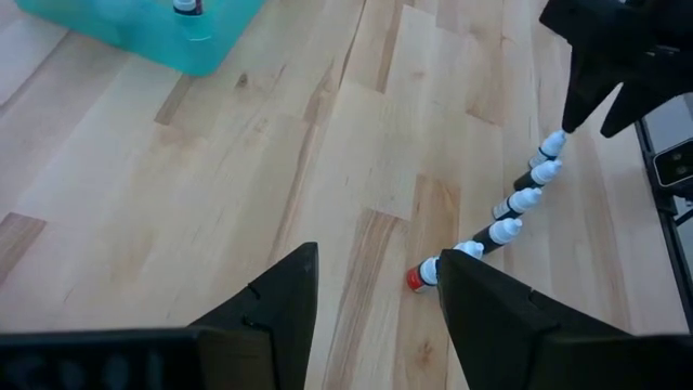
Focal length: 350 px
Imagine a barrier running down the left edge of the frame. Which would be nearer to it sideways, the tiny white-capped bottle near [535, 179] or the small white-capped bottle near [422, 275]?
the small white-capped bottle

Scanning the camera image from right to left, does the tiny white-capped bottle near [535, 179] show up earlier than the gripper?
yes

